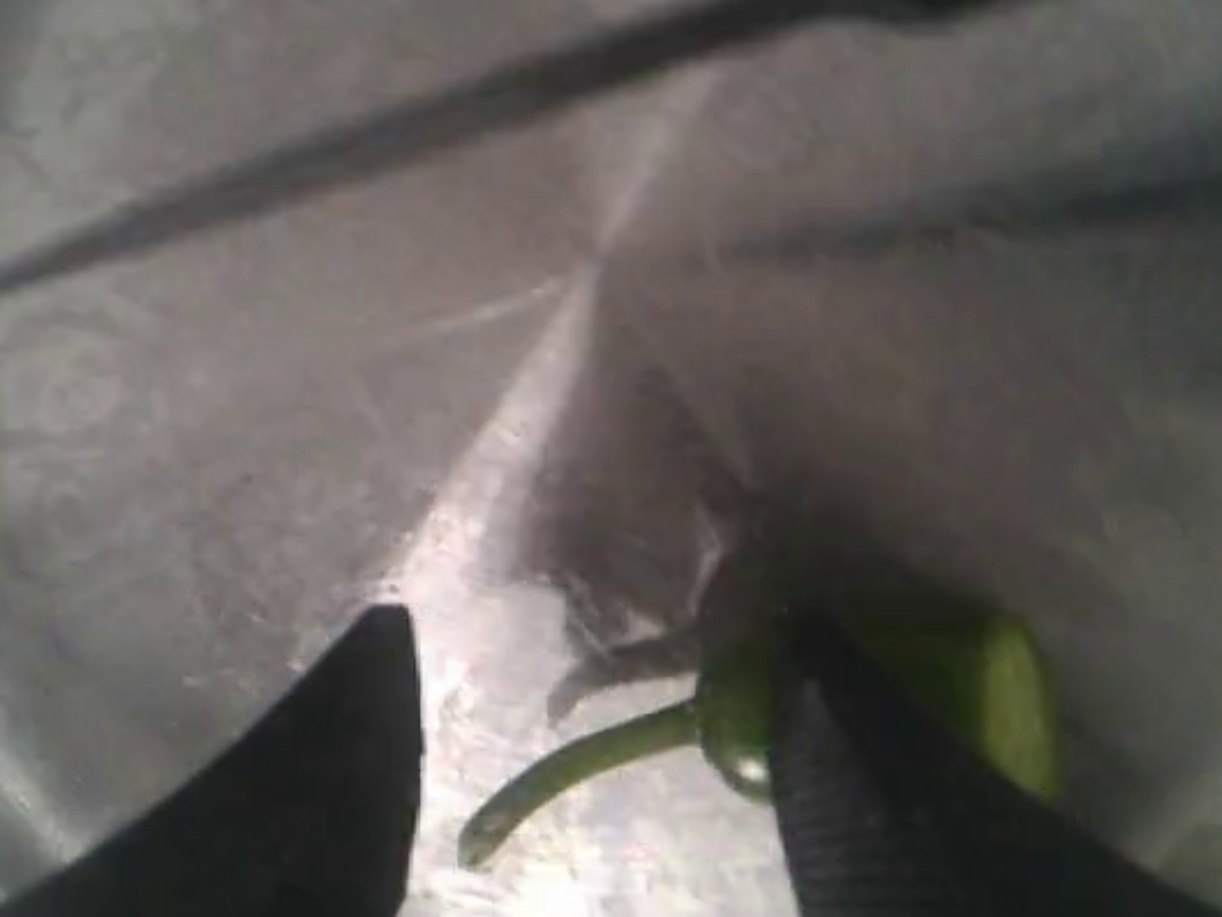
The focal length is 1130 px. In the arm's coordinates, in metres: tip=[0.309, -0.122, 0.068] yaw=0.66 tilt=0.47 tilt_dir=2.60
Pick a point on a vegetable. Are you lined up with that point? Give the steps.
Vegetable: at (978, 673)
Spot straight below the gripper: (653, 626)
Gap right in the image ≈ 0.045 m
Gap up in the image ≈ -0.003 m
Image right, in the arm's axes = (cos(yaw), sin(yaw)) = (cos(0.66), sin(0.66)) = (0.790, 0.613)
Image up, in the arm's axes = (-sin(yaw), cos(yaw)) = (-0.613, 0.790)
Move = gap right * image right + gap up * image up = 0.045 * (0.790, 0.613) + (-0.003) * (-0.613, 0.790) = (0.037, 0.025) m
Target = tip + move = (0.309, -0.122) + (0.037, 0.025) = (0.346, -0.097) m
Distance to move = sqrt(0.037^2 + 0.025^2) = 0.045 m
Lined up (within 0.02 m)? 0.045 >= 0.02, so no
